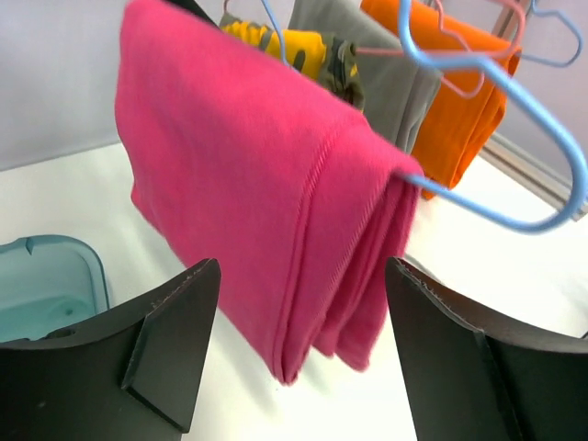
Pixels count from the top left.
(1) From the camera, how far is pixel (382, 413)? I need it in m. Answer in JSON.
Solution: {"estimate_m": 0.410}
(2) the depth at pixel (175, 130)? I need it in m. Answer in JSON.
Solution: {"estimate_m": 0.257}
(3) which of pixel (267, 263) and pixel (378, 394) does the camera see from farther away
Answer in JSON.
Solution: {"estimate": "pixel (378, 394)"}
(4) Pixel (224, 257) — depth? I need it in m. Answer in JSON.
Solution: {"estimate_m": 0.265}
